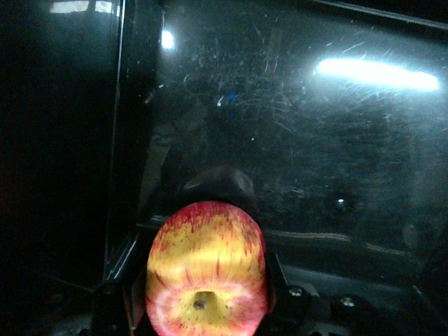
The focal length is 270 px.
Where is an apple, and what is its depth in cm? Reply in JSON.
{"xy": [207, 283], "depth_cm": 12.0}
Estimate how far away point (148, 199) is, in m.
0.176
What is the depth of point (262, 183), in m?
0.169
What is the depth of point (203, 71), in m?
0.151
